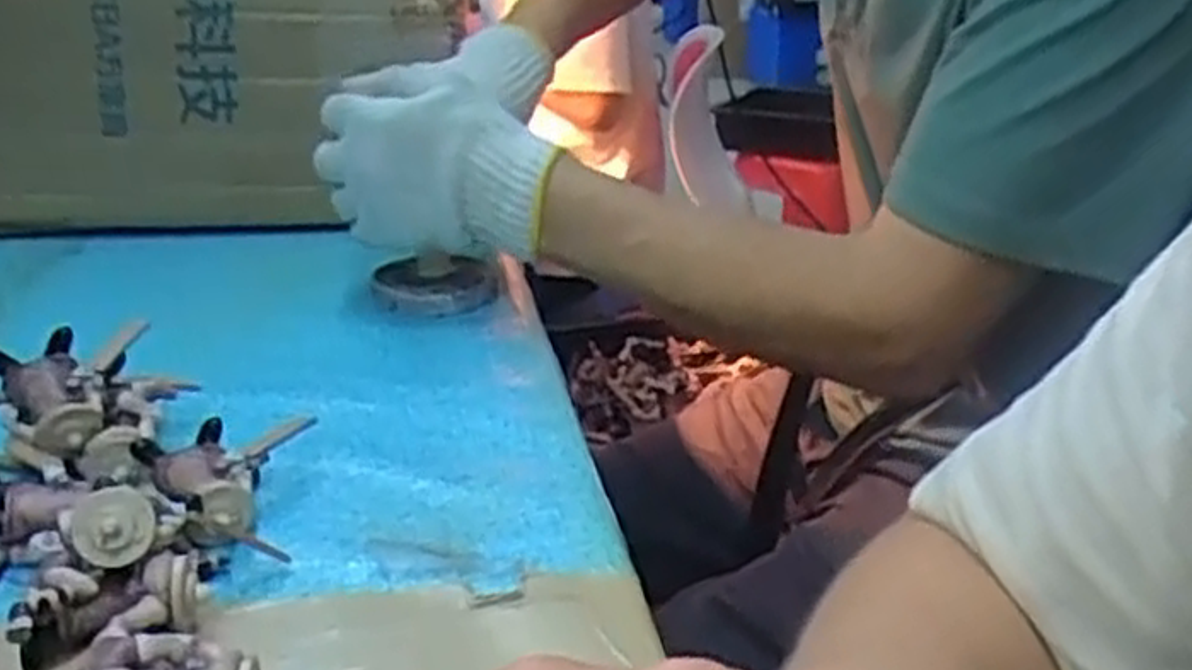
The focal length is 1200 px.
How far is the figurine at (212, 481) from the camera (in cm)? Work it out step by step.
Edges: (132, 443), (290, 560)
Physical size ≈ 8.1 cm
Size in pixels = √((290 - 132)² + (560 - 443)²) = 197 px
Depth = focal length × physical size / size in pixels = 1200 × 8.1 / 197 = 49.3 cm
